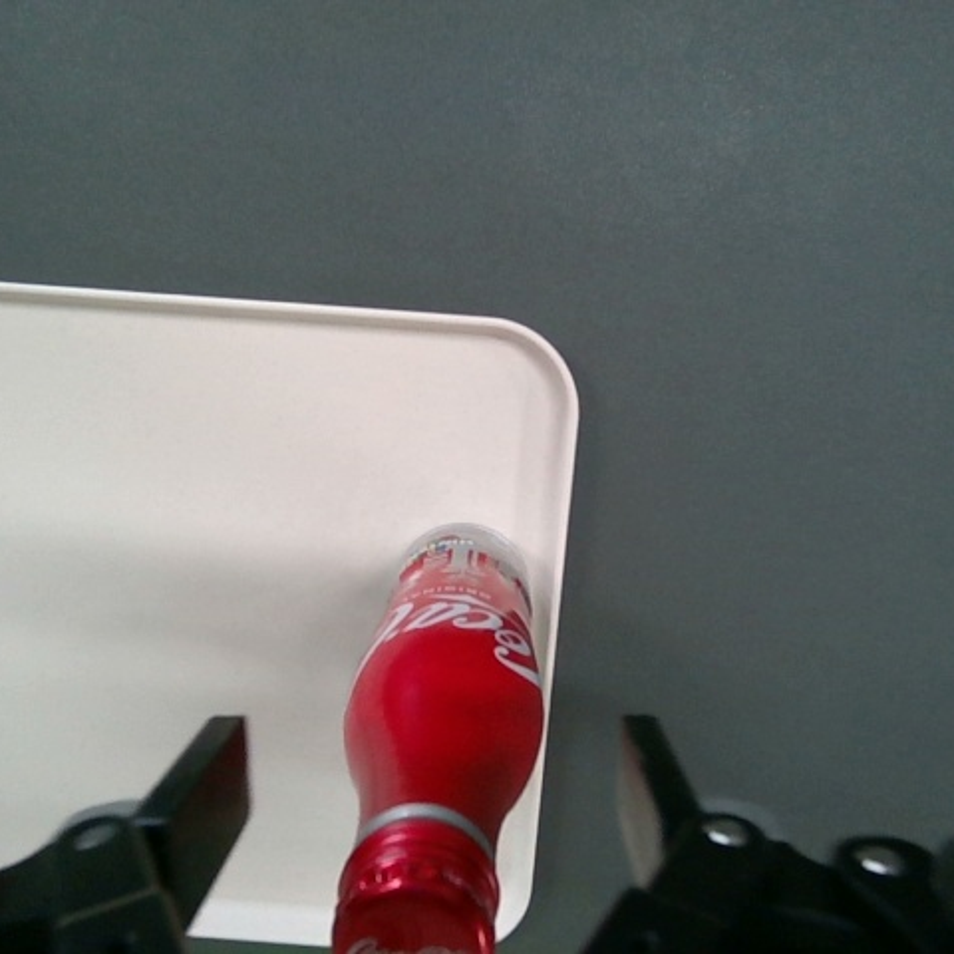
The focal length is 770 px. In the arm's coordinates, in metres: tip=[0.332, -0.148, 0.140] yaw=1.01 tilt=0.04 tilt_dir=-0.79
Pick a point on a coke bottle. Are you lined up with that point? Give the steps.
Coke bottle: pixel (444, 720)
Spot straight below the gripper: (424, 741)
Error right in the picture ≈ 0.004 m
Error up in the picture ≈ 0.000 m
Picture right, in the arm's axes = (cos(yaw), sin(yaw)) = (cos(1.01), sin(1.01)) = (0.532, 0.847)
Picture up, in the arm's axes = (-sin(yaw), cos(yaw)) = (-0.847, 0.532)
Move = error right × picture right + error up × picture up = 0.004 × (0.532, 0.847) + 0.000 × (-0.847, 0.532) = (0.002, 0.003) m
Target = tip + move = (0.332, -0.148) + (0.002, 0.003) = (0.334, -0.145) m
Length of the move = √(0.002² + 0.003²) = 0.004 m
Lined up (within 0.02 m)? 0.004 < 0.02, so yes
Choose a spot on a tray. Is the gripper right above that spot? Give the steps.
Tray: pixel (126, 515)
Spot straight below the gripper: (424, 741)
Error right in the picture ≈ -0.124 m
Error up in the picture ≈ 0.018 m
Picture right, in the arm's axes = (cos(yaw), sin(yaw)) = (cos(1.01), sin(1.01)) = (0.532, 0.847)
Picture up, in the arm's axes = (-sin(yaw), cos(yaw)) = (-0.847, 0.532)
Move = error right × picture right + error up × picture up = -0.124 × (0.532, 0.847) + 0.018 × (-0.847, 0.532) = (-0.081, -0.095) m
Target = tip + move = (0.332, -0.148) + (-0.081, -0.095) = (0.251, -0.243) m
Length of the move = √((-0.081)² + (-0.095)²) = 0.125 m
Lined up (within 0.02 m)? 0.125 ≥ 0.02, so no
